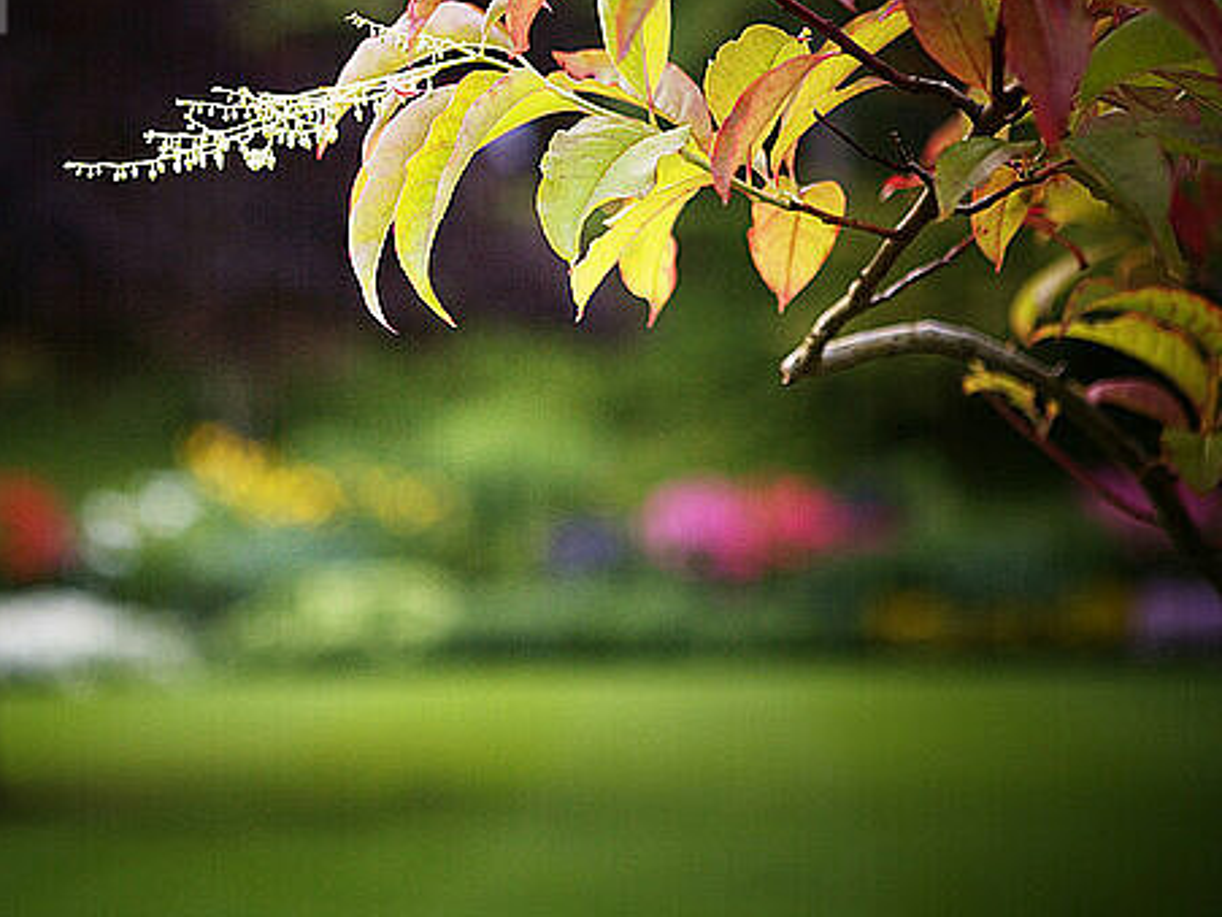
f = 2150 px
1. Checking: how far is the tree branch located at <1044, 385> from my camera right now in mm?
1093
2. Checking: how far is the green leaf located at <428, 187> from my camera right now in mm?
980
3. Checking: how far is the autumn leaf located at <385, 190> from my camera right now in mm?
979
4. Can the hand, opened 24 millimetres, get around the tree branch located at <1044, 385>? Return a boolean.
True
